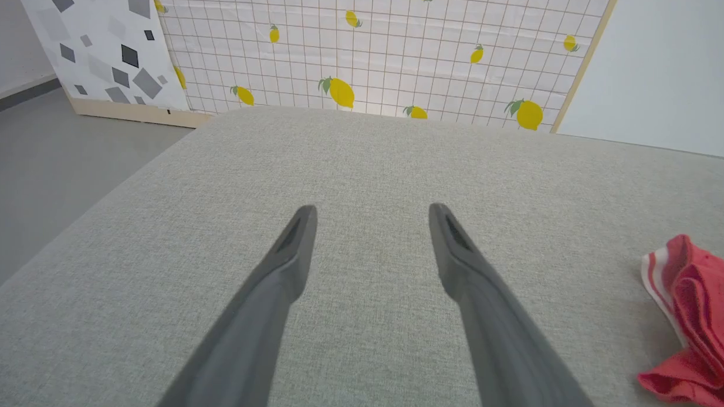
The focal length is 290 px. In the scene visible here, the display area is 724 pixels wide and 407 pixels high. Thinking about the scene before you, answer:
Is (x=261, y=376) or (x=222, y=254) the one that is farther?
(x=222, y=254)

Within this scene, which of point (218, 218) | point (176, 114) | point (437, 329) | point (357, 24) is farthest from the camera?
point (176, 114)

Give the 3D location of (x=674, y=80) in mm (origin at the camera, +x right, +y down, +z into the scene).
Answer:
(1052, -412, 890)

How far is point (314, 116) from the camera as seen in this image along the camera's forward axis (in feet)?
1.369

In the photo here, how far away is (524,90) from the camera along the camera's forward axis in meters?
0.824

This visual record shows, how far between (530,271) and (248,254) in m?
0.208

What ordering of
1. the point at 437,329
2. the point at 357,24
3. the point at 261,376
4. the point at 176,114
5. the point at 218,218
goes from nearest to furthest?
the point at 261,376, the point at 437,329, the point at 218,218, the point at 357,24, the point at 176,114

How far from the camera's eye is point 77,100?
1.088m

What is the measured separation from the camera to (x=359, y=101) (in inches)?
36.26

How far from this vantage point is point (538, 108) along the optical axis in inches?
33.45

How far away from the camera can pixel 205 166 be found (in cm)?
31.0

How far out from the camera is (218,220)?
243 millimetres

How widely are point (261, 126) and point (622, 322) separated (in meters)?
0.408

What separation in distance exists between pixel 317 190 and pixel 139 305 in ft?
0.516

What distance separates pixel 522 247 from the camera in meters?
0.225

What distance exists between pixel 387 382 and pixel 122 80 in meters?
1.343

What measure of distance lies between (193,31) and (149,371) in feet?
3.356

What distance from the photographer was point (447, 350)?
0.555 feet

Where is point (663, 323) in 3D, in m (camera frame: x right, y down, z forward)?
(0.199, 0.080, 0.180)

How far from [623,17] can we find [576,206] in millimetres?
993

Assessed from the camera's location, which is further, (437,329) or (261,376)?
(437,329)

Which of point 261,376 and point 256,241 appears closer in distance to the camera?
point 261,376

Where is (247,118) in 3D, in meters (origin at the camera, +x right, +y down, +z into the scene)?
(-0.169, -0.126, 0.413)
